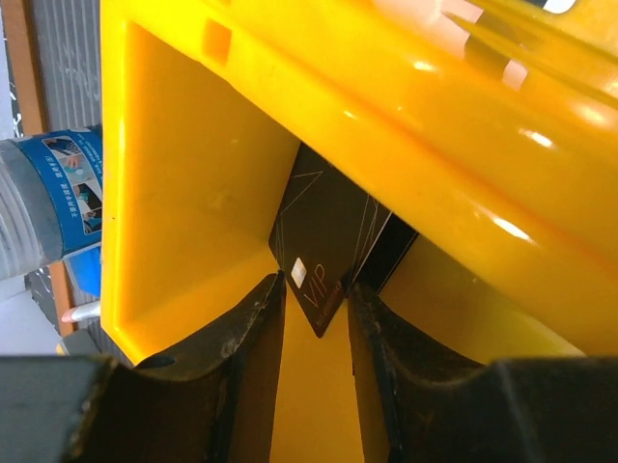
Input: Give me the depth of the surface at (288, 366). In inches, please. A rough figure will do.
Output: 6in
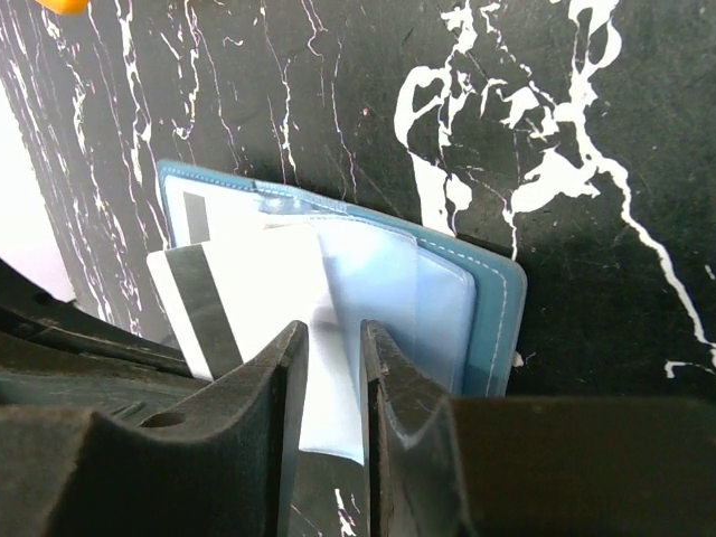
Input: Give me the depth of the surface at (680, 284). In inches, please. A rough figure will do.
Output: 3in
